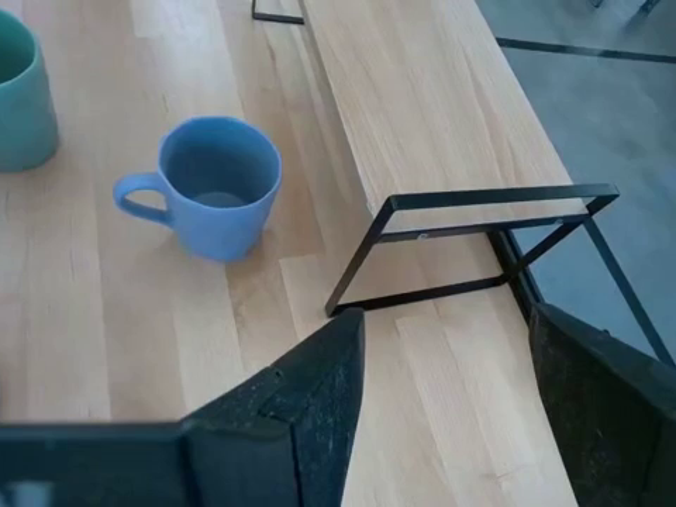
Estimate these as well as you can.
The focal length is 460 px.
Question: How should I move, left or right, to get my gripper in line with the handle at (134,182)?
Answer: left

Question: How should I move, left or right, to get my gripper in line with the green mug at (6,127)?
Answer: left

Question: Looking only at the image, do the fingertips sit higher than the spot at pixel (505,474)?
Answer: yes

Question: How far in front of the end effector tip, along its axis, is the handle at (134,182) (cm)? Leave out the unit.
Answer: 22.2

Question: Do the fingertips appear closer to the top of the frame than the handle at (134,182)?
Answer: no

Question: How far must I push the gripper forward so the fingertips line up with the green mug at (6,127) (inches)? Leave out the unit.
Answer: 9.7

